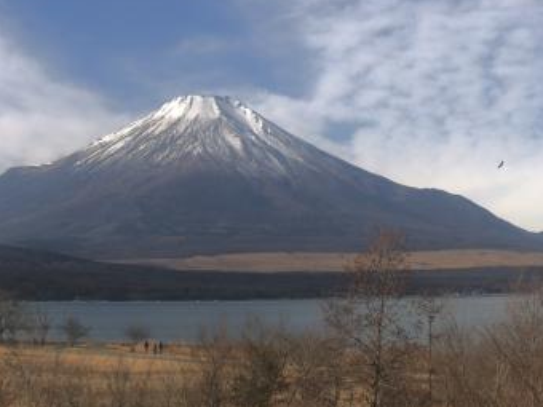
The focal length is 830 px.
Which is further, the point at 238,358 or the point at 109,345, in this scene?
the point at 109,345

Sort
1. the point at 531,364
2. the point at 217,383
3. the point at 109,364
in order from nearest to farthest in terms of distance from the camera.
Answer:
the point at 531,364, the point at 217,383, the point at 109,364

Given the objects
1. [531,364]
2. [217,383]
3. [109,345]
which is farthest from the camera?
[109,345]

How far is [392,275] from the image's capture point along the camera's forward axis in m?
21.7

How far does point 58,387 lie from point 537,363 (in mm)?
12109

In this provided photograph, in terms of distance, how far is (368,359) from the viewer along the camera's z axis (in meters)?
21.5

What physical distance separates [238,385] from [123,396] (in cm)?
628

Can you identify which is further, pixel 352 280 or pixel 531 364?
pixel 352 280

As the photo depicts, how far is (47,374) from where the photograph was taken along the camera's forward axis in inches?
1058

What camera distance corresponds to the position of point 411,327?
2869 centimetres

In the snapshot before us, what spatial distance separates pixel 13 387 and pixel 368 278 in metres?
11.8

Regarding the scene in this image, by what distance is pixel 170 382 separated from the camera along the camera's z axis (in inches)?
1113

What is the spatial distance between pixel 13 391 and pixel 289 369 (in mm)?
11143

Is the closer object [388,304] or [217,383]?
[388,304]

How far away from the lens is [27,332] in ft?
259

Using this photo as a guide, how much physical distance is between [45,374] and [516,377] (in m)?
16.9

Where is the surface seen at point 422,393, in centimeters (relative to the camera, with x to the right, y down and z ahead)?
(402, 510, 2316)

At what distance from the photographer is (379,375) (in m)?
21.0

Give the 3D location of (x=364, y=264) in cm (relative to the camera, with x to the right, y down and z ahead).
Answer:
(234, 153, 2151)

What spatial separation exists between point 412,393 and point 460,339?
2.73 metres

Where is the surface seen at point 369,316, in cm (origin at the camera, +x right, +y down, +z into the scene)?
(241, 280, 2111)

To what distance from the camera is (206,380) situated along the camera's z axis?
26184 mm

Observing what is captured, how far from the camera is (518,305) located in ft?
88.7
